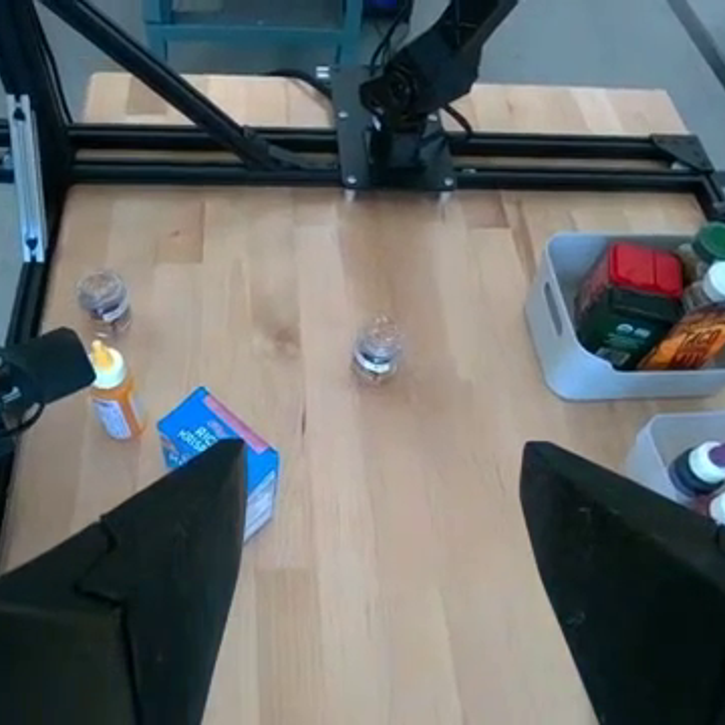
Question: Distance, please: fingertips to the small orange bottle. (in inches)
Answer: ~17.1 inches

